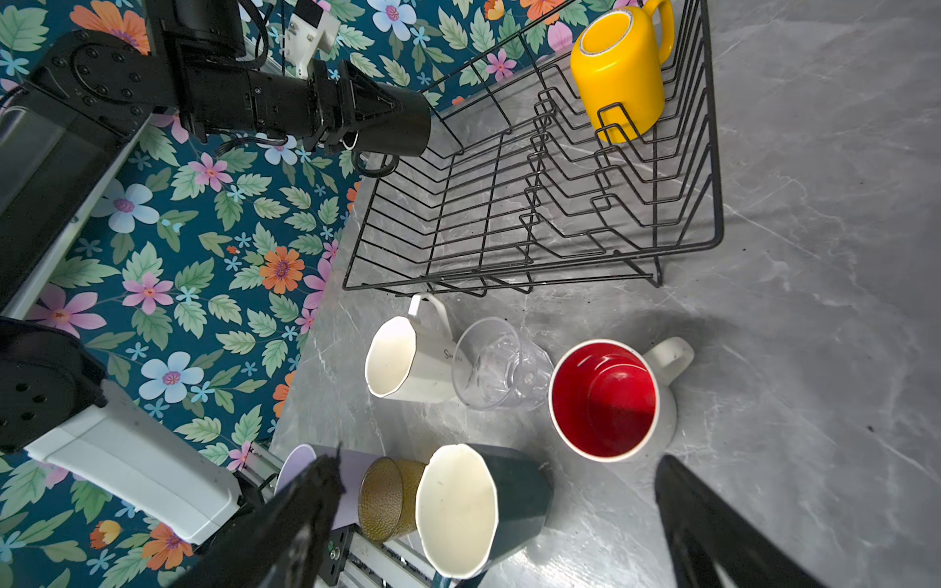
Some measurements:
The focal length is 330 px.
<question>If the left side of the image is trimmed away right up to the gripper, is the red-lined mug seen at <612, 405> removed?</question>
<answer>No</answer>
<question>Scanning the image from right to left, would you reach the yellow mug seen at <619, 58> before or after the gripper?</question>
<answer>Before</answer>
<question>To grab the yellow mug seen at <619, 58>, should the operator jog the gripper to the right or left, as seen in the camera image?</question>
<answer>Right</answer>
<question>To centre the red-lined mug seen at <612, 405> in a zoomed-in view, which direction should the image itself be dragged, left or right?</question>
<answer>Left</answer>
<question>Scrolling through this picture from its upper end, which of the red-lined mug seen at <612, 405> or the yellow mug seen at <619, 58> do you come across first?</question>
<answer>The yellow mug</answer>
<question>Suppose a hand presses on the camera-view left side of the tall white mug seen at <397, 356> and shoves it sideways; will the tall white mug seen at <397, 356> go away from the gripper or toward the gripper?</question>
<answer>Toward the gripper</answer>
